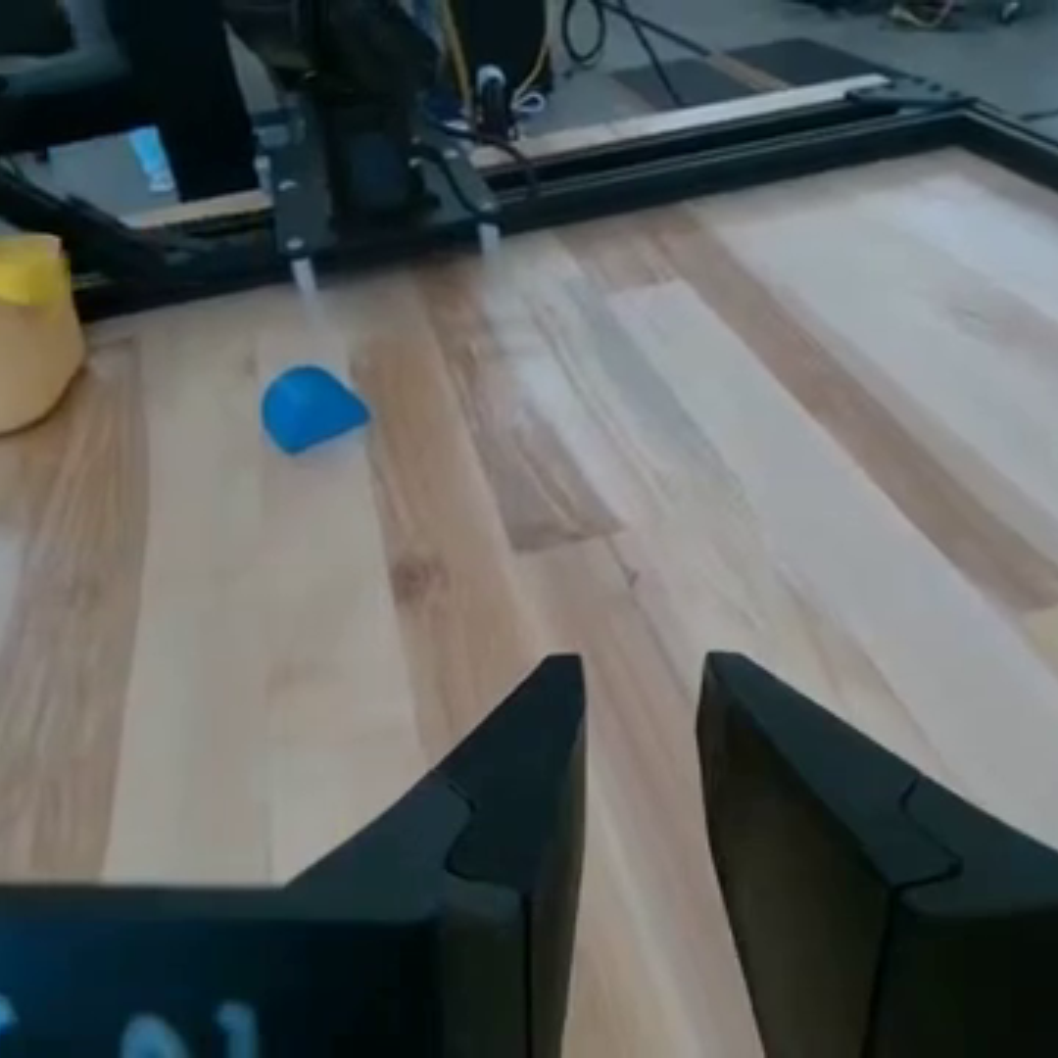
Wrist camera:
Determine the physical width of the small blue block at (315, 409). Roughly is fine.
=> The span of the small blue block at (315, 409) from edge to edge is 4 centimeters.
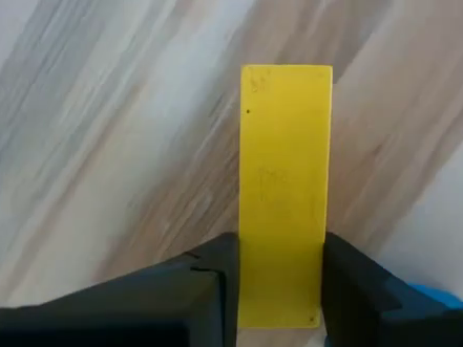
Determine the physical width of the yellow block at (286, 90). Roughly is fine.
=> The span of the yellow block at (286, 90) from edge to edge is 2 centimeters.
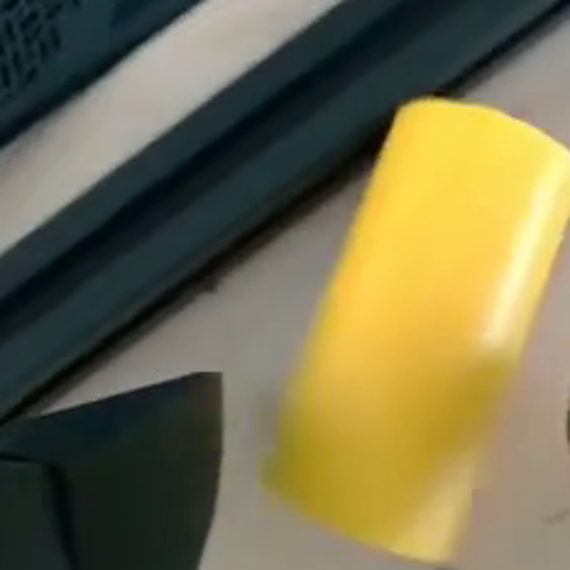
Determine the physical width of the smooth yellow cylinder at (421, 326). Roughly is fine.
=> The span of the smooth yellow cylinder at (421, 326) from edge to edge is 3 centimeters.
